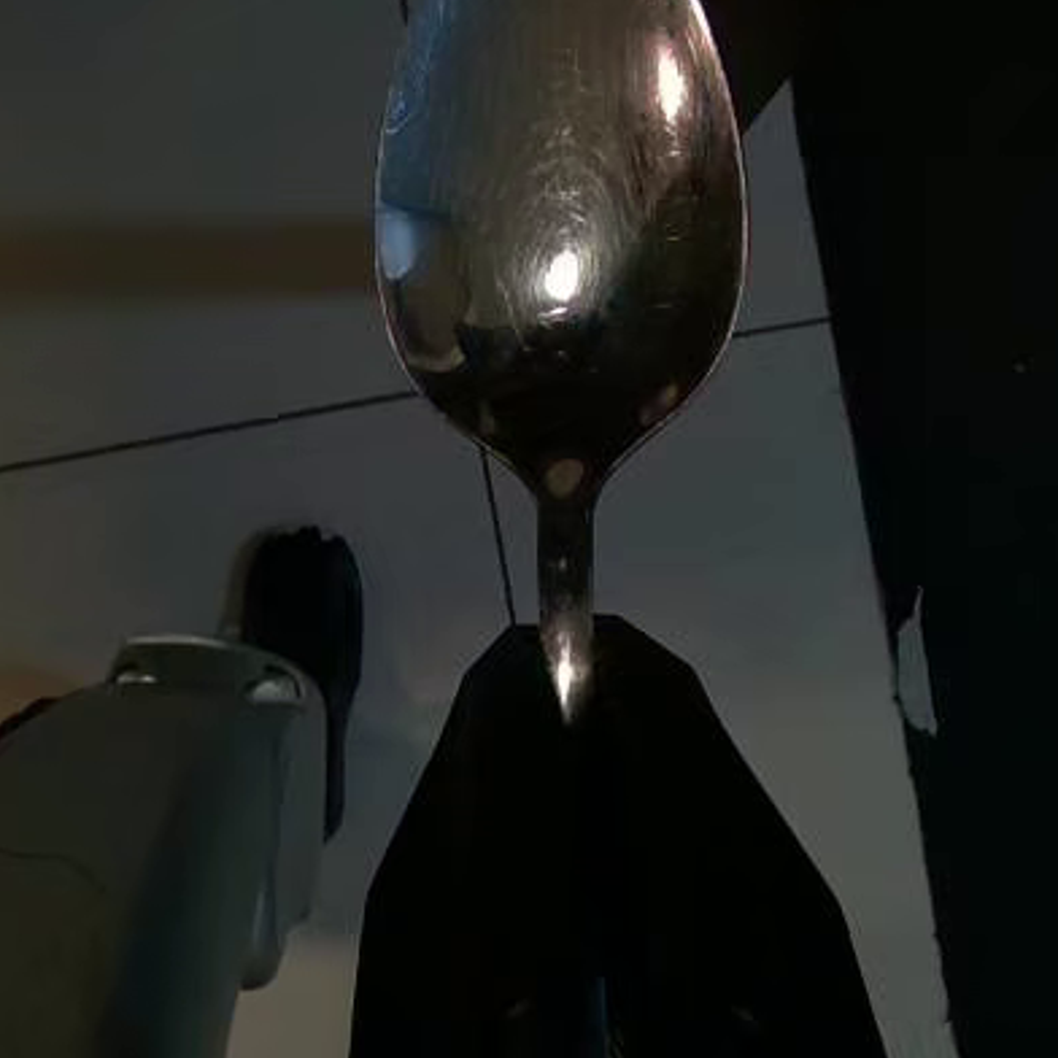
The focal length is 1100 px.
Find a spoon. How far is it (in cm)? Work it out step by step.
Position in the image: (562, 179)
Opposite edges: (384, 309), (735, 309)
Apparent size = 735 − 384 = 351 px
Real size ≈ 3.6 cm
Depth = focal length × real size ÷ apparent size = 1100 × 3.6 ÷ 351 = 11.3 cm
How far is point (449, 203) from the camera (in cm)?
10.9
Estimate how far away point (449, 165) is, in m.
0.109
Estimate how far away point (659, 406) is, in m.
0.111
